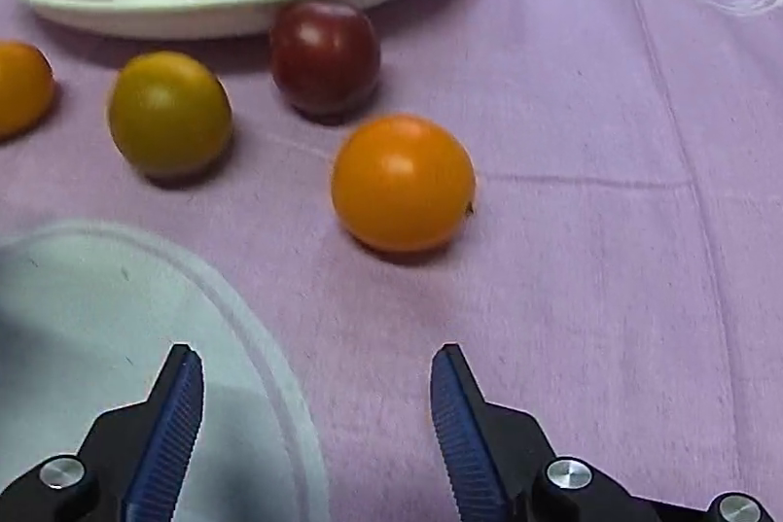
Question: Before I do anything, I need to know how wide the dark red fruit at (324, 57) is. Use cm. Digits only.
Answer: 3.7

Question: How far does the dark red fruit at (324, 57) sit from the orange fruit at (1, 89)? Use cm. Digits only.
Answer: 11.6

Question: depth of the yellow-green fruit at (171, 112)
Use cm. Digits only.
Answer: 16.9

